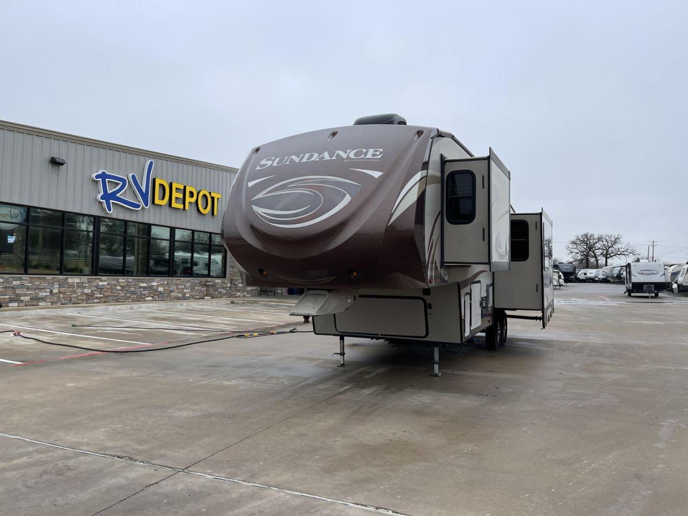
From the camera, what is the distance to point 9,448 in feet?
15.1

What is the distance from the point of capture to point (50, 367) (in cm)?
823

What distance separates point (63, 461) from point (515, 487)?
3.65 metres

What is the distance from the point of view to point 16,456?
4.42m

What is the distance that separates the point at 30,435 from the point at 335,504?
326 cm

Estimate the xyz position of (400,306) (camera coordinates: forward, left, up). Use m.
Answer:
(7.59, -0.83, -0.71)

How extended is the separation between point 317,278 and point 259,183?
1.53 metres

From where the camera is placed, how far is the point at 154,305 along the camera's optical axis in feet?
68.8

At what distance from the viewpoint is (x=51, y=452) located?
14.9 ft

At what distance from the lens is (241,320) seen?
54.0 ft

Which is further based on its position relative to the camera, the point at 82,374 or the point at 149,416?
the point at 82,374

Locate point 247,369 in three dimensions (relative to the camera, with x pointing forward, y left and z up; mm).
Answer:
(8406, 1565, -1806)

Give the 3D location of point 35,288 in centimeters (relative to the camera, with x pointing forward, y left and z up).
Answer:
(1786, 1065, -106)

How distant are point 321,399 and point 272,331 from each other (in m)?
7.30

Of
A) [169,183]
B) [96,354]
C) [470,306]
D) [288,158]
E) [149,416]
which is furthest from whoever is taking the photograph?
[169,183]

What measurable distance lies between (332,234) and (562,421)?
3205 mm

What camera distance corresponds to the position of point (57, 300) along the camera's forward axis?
18578 millimetres

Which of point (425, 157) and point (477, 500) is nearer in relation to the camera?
point (477, 500)

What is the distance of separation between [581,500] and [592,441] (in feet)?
4.84

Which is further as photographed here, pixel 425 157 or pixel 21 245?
pixel 21 245

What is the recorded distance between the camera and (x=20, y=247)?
57.8ft

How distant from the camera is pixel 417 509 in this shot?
11.5 ft

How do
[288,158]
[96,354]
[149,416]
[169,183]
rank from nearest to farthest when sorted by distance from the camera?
[149,416]
[288,158]
[96,354]
[169,183]
